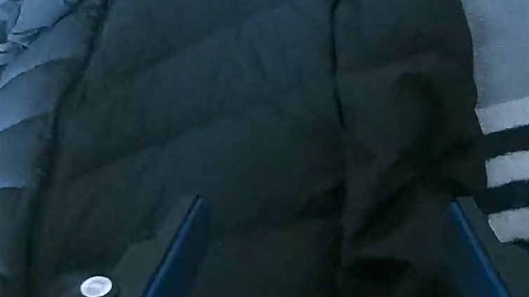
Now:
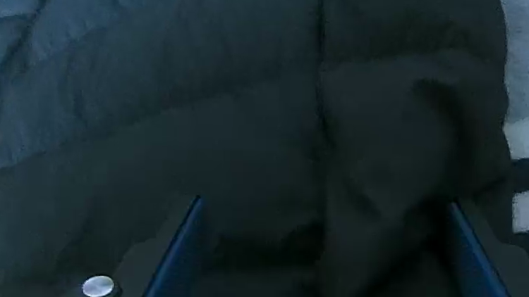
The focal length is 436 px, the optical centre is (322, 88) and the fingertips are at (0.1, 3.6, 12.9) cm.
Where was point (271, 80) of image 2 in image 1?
[296, 89]
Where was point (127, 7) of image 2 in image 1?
[174, 45]
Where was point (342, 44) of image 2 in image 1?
[350, 60]
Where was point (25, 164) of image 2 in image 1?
[87, 178]
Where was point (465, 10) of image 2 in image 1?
[441, 30]
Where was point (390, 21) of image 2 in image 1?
[384, 40]
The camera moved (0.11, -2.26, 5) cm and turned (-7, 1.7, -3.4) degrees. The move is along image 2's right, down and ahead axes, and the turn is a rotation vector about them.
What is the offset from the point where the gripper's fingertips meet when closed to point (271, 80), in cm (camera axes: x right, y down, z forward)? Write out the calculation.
In image 1: (296, 89)
Lens distortion: small
With the camera's turn undone = (296, 89) rotated by (7, -1.7, 3.4) degrees = (284, 33)
Shift in y = 33 - 80 = -47 px
Pixels from centre = 33 - 88 = -55 px
Depth = (focal length * move down - pixels from centre * move ahead) / shift = (436 * (-2.26) - (-55) * 5) / (-47) = (-985.36 - (-275)) / (-47) = -710.36 / (-47) = 15.1 cm
Right of the camera = (x - centre x) * depth / focal length = (271 - 322) * 15.1 / 436 = -1.8 cm
Down from the camera = (y - centre y) * depth / focal length = (80 - 88) * 15.1 / 436 = -0.3 cm
From the fingertips = (right, down, depth) - fingertips = (-1.8, -0.3, 15.1) - (0.1, 3.6, 12.9) = (-1.9, -3.9, 2.2) cm
Between the fingers? no
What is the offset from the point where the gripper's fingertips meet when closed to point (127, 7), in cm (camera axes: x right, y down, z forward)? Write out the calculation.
In image 1: (174, 45)
Lens distortion: too large to triangulate
Depth ≈ 20.1 cm
Right of the camera ≈ -9.8 cm
Down from the camera ≈ -4.1 cm
From the fingertips = (right, down, depth) - fingertips = (-9.8, -4.1, 20.1) - (0.1, 3.6, 12.9) = (-9.9, -7.7, 7.2) cm
Between the fingers? no
